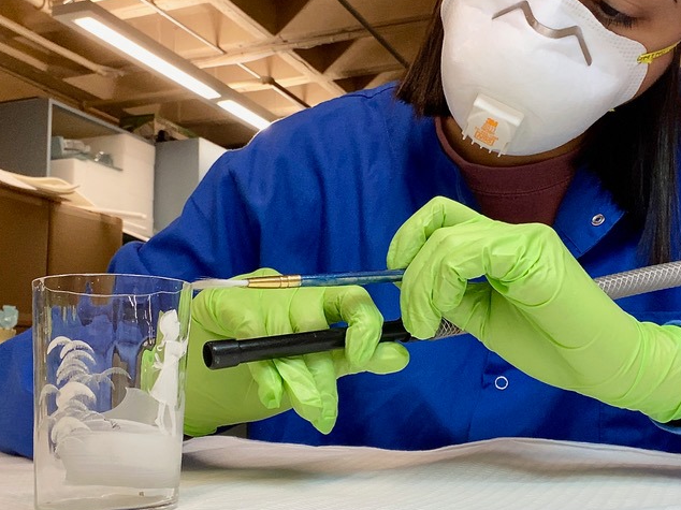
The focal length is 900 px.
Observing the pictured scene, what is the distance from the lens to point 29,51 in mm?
5179

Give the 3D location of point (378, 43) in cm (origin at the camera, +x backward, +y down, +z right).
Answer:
(-512, -119, 22)

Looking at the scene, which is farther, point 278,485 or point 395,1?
point 395,1

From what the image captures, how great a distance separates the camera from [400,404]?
106cm

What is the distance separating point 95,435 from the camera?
1.82ft

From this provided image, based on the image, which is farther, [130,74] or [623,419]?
[130,74]

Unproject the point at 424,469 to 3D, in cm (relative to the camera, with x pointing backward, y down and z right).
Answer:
(-74, 18, 7)

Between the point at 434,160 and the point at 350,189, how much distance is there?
112 mm

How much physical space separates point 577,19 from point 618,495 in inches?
21.4

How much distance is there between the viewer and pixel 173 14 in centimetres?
482

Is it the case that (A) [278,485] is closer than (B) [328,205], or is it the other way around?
(A) [278,485]

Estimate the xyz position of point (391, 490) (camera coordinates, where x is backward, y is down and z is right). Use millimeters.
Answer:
(-635, 168, 36)

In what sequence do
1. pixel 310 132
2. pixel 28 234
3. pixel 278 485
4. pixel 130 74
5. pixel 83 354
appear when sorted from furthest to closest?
1. pixel 130 74
2. pixel 28 234
3. pixel 310 132
4. pixel 278 485
5. pixel 83 354

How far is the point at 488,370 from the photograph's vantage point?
1.03m

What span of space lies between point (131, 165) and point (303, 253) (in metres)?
4.15

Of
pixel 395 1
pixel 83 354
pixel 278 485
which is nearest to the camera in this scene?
pixel 83 354

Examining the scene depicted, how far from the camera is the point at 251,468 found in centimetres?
77

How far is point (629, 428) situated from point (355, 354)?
1.47 feet

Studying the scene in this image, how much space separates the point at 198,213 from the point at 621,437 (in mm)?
579

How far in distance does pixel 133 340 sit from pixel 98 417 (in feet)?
0.17

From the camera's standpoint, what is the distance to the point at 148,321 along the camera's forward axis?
57 centimetres

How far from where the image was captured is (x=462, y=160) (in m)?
1.13

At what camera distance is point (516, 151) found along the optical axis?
3.41ft
